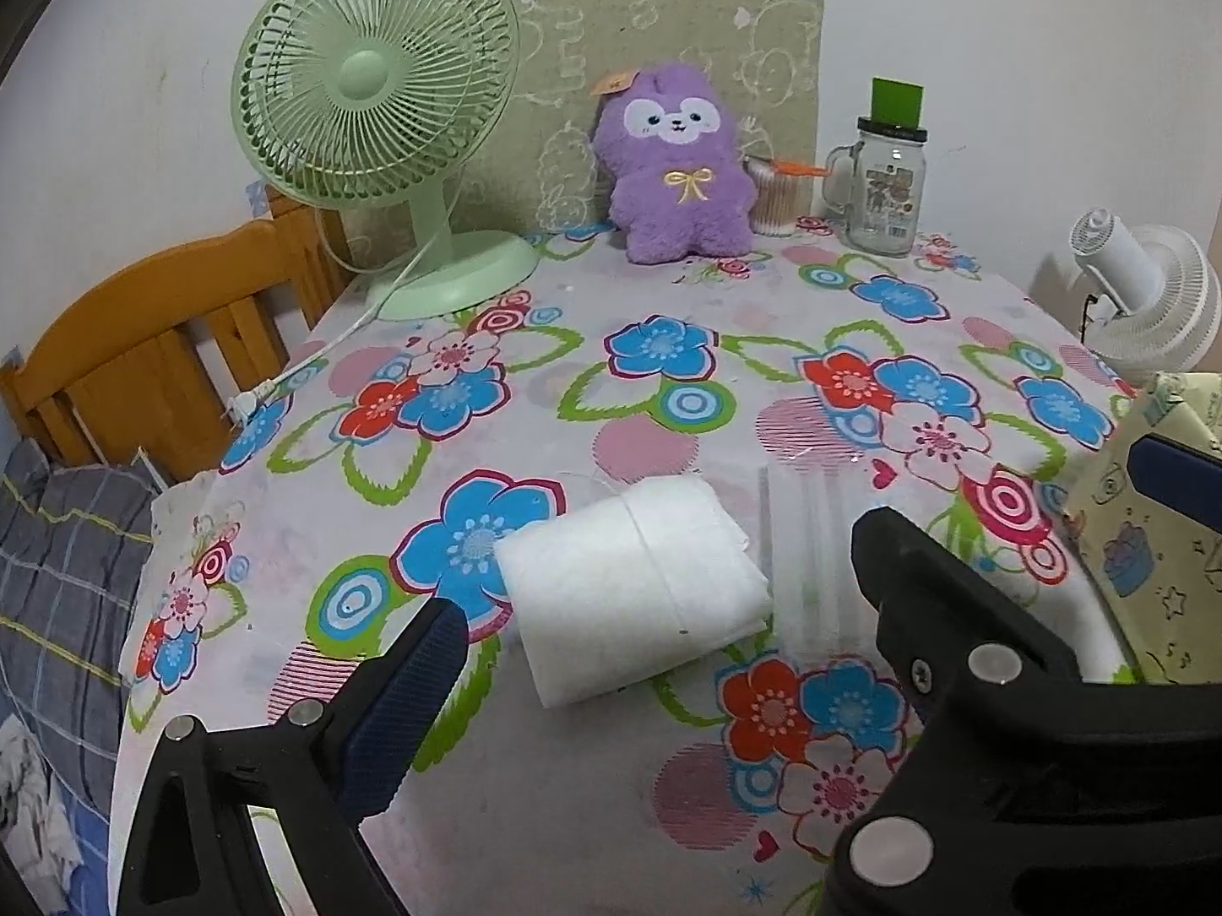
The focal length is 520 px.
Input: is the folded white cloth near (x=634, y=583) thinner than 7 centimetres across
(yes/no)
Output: No
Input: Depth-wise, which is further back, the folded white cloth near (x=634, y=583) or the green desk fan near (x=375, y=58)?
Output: The green desk fan
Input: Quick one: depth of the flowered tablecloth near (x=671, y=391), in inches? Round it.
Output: 12 inches
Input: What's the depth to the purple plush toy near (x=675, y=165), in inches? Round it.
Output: 16 inches
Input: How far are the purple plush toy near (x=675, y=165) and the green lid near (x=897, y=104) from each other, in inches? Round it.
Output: 9 inches
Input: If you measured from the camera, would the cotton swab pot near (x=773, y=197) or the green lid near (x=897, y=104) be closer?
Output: The green lid
